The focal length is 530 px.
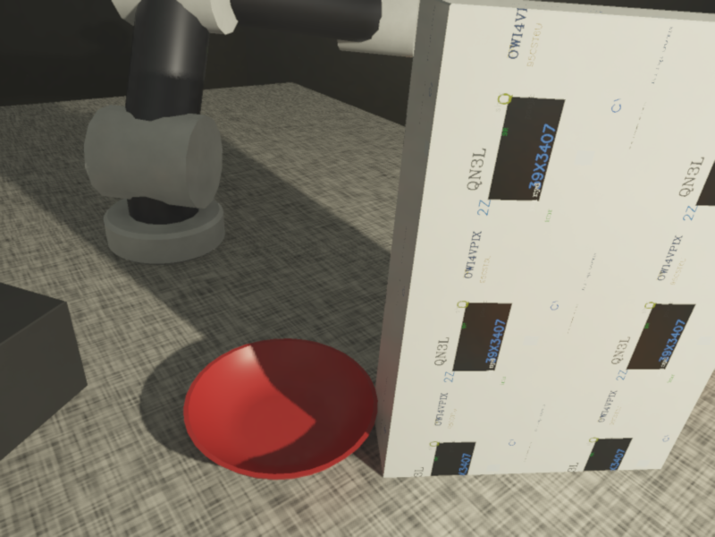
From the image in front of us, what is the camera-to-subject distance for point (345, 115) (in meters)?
1.096

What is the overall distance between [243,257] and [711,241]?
0.425m

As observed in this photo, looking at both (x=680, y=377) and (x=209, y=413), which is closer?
(x=680, y=377)

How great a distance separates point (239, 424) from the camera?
0.365 meters

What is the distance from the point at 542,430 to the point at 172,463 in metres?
0.234

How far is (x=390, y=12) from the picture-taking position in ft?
2.204

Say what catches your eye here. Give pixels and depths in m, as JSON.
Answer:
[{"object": "bowl", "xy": [281, 408], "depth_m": 0.381}]

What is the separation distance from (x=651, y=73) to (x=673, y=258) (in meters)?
0.099

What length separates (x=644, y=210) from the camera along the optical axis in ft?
0.842

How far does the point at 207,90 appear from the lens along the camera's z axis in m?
1.192

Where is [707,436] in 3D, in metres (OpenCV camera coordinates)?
(0.257, 0.123, 0.392)

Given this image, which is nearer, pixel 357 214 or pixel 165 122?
pixel 165 122

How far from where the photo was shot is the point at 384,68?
263.8 cm

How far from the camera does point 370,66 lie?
8.657 feet

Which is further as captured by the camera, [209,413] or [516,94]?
[209,413]

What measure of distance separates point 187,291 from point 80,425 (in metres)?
0.171

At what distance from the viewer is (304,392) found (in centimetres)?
39.6

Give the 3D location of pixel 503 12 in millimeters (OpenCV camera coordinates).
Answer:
(56, -99, 206)
